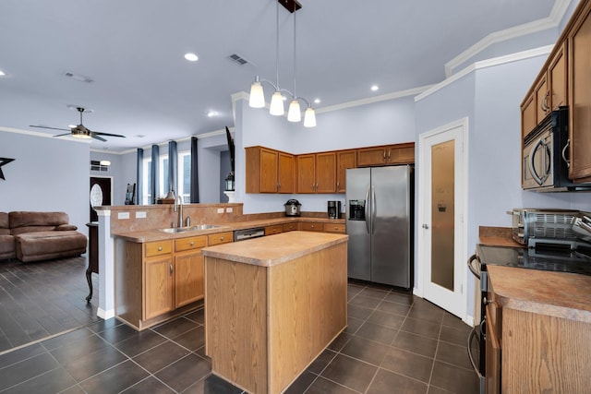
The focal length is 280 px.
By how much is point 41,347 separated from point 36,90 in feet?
13.8

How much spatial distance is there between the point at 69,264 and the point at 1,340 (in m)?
3.17

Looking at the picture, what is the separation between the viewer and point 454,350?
2.33m

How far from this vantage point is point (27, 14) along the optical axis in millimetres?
2625

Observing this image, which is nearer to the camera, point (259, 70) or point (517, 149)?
point (517, 149)

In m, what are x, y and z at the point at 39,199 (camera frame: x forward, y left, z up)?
(6.79, 6.32, -0.07)

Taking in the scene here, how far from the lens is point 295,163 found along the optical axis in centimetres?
553

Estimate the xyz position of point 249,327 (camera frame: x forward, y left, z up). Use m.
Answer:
(1.78, 0.30, -0.84)

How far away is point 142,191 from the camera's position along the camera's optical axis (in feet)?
29.8

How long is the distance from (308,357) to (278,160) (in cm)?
355

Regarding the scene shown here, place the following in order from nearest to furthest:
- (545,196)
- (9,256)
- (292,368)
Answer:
(292,368), (545,196), (9,256)

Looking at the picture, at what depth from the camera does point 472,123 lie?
2.78 metres

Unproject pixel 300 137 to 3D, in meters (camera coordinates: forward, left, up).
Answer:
(5.65, -0.10, 1.21)

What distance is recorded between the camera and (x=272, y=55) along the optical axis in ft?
11.2

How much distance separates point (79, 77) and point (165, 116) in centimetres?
198

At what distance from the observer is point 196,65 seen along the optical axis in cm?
369

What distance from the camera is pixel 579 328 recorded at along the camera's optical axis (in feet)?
3.07

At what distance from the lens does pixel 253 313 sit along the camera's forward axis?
1.76 meters

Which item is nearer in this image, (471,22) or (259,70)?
(471,22)

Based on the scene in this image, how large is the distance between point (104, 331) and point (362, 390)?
2.44m

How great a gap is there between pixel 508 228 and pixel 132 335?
3697mm

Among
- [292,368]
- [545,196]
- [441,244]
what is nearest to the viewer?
[292,368]

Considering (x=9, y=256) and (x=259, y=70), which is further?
(x=9, y=256)
